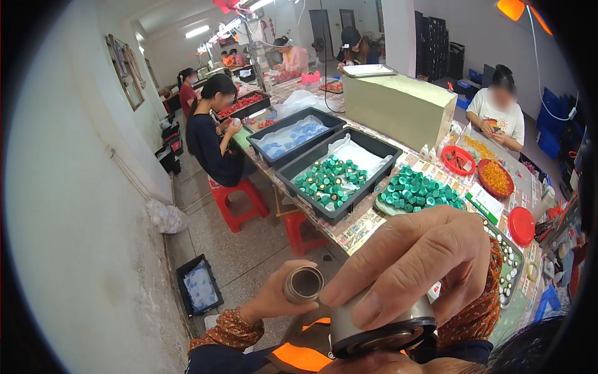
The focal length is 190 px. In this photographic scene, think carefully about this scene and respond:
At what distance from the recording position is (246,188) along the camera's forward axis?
143.1 cm

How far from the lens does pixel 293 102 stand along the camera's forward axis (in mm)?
1060

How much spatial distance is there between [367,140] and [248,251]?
1236 mm

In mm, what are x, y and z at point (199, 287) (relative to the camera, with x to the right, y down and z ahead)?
(-794, 787, 1205)

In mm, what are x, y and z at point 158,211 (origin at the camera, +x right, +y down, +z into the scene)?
(-1338, 223, 1432)

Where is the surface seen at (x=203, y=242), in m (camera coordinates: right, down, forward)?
(-0.924, 0.519, 1.592)

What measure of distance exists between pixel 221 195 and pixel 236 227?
38.8 cm

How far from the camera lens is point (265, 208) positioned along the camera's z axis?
5.451ft

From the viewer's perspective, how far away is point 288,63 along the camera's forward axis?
244.6cm

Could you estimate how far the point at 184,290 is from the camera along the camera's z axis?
1.202 meters

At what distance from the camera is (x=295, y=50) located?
91.54 inches

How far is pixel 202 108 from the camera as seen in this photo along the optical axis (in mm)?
980

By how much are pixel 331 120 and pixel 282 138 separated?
12.78 inches

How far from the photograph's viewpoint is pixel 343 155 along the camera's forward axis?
861mm

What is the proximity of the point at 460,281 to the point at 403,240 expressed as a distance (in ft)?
0.231

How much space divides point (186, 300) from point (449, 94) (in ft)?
7.144

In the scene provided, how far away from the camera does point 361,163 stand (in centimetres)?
81.0
